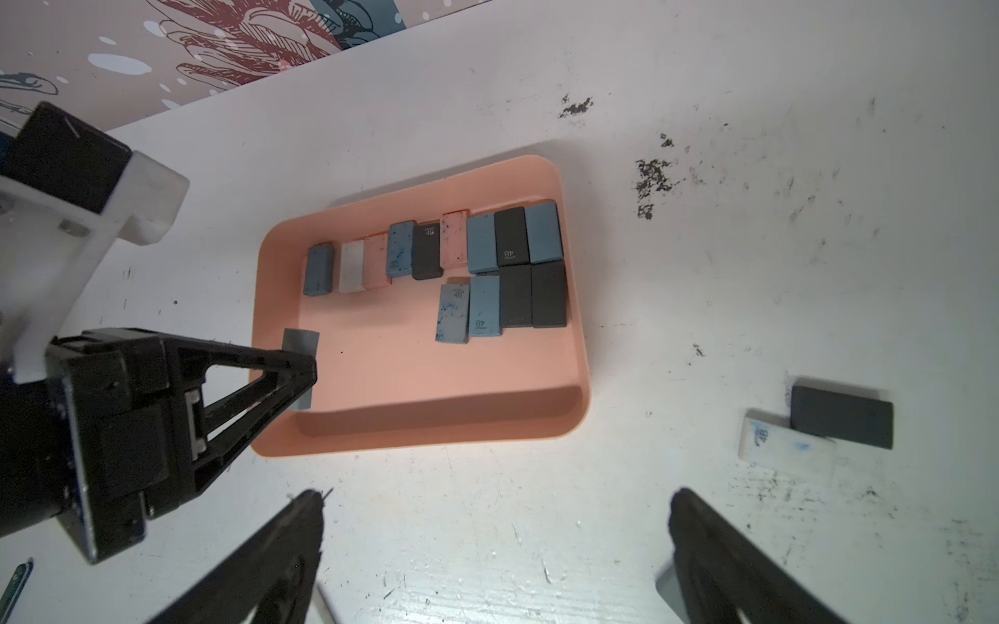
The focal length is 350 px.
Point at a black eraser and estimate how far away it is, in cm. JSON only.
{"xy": [834, 414], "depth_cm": 20.5}
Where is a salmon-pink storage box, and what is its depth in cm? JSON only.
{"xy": [404, 391], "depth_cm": 29.0}
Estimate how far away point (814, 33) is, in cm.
26.0
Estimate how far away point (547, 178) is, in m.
0.27
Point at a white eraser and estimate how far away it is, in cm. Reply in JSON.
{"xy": [775, 447], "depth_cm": 20.9}
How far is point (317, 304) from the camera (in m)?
0.33
